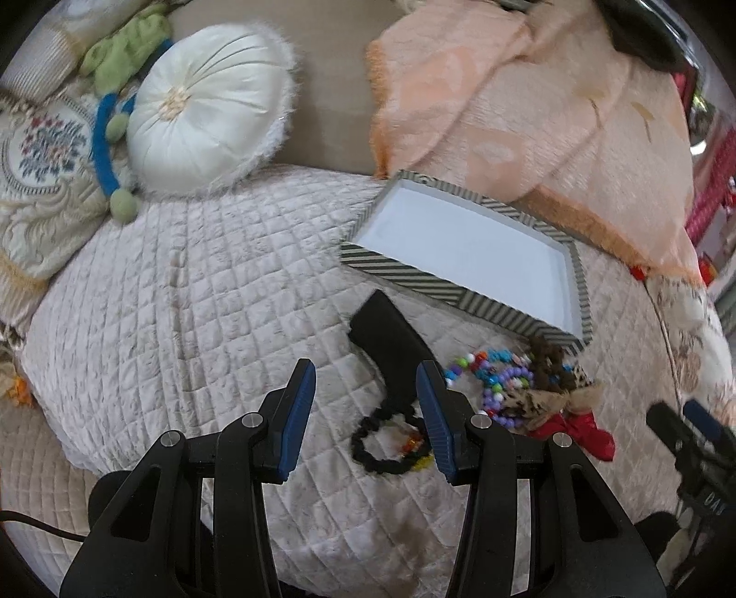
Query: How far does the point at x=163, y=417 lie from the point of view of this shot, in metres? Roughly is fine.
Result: That's 0.20 m.
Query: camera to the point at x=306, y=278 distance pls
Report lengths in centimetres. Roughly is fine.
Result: That's 33 cm.
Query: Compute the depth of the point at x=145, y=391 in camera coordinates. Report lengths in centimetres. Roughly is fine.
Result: Estimated at 21 cm.
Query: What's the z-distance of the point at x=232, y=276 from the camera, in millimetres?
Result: Maybe 318 mm.
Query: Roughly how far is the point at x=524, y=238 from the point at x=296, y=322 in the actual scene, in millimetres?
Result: Somewhere around 380 mm.
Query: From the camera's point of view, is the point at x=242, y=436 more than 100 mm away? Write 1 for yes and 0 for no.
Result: 0
